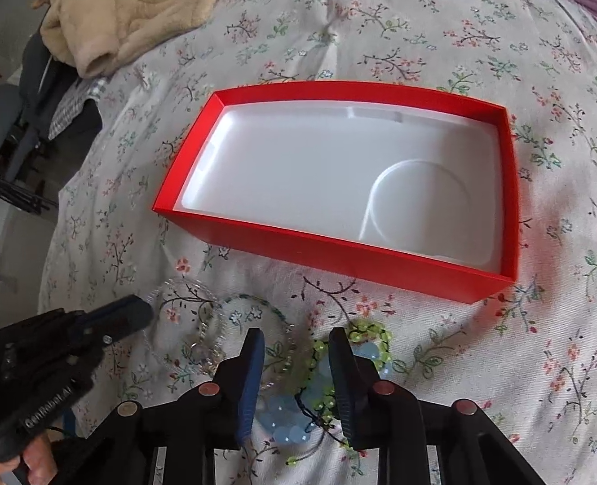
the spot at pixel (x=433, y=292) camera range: 125 mm
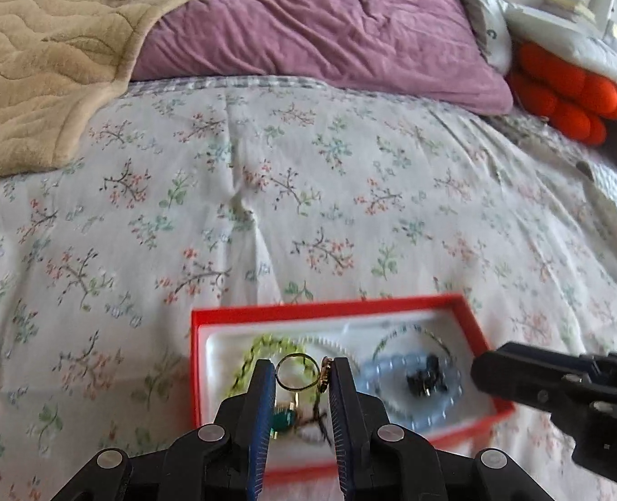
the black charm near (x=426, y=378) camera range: 176 mm
